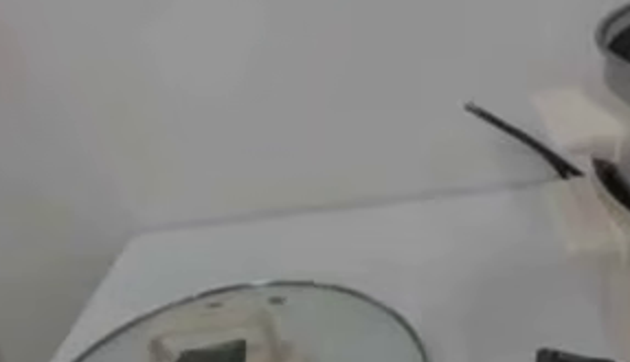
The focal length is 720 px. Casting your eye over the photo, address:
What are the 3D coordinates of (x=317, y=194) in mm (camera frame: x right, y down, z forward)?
(3, 13, 729)

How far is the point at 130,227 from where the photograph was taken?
2.492 ft

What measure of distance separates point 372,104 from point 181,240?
23.3 centimetres

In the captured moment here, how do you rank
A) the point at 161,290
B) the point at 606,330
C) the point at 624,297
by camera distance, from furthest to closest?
the point at 161,290, the point at 606,330, the point at 624,297

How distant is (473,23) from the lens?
0.647 meters

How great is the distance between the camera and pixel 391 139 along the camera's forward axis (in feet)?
2.297

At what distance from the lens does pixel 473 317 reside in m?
0.536

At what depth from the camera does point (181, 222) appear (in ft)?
2.472

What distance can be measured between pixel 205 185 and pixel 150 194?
5.8 cm

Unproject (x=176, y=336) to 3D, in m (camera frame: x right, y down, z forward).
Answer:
(-0.093, 0.105, 0.492)

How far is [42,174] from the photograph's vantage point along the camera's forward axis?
74.1 centimetres

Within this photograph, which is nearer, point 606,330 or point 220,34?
point 606,330

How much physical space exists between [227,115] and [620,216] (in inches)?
16.78

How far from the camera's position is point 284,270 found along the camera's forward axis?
642 mm

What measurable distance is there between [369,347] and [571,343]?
0.141 metres

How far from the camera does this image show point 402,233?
26.23 inches

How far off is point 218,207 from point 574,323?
37.6 centimetres

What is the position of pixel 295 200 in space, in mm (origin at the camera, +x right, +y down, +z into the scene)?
(-19, 20, 735)

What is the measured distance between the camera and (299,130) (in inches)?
27.67

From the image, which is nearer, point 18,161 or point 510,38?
point 510,38

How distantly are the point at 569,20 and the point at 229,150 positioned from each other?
342 mm

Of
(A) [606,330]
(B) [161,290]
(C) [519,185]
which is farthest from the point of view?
(C) [519,185]
